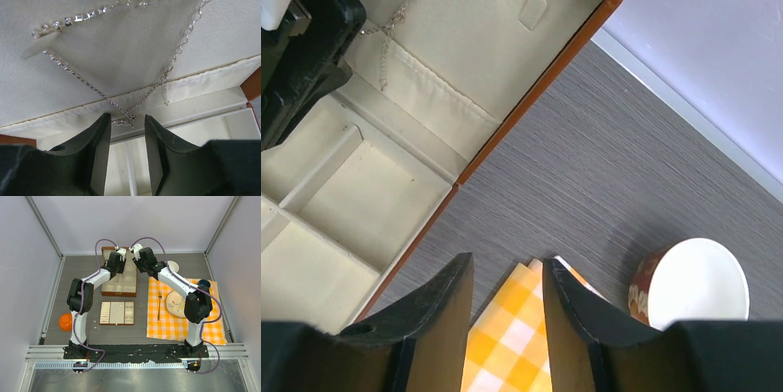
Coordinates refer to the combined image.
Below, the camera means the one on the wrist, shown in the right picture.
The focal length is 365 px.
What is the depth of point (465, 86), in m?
0.21
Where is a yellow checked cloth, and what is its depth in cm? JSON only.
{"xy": [521, 353], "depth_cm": 32.7}
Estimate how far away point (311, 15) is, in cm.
13.1
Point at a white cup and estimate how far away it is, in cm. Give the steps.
Position in the image: (692, 284)
Endpoints: (628, 290), (744, 276)
Apparent span = √((744 - 628)² + (290 - 276)²) = 117 px
Real span ≈ 11.2 cm
Distance = focal length · real span / apparent span = 365 · 11.2 / 117 = 34.9 cm
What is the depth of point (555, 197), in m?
0.35
